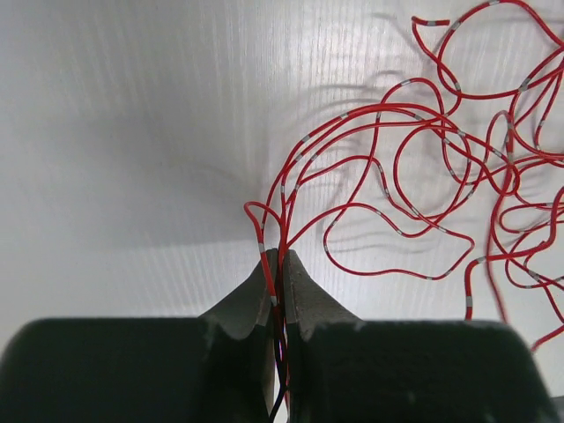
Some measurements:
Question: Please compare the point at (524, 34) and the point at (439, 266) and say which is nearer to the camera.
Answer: The point at (524, 34).

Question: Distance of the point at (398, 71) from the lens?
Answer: ~0.134 meters.

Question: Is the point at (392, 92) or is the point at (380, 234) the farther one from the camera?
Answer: The point at (380, 234).

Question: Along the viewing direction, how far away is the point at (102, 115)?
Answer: ~0.127 meters.

